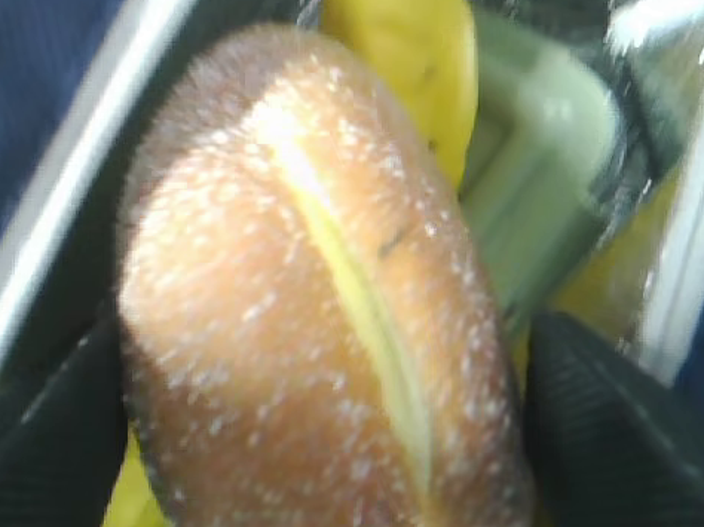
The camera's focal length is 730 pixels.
What is the fingertip distance to the bread? (in m)
My estimate: 0.022 meters.
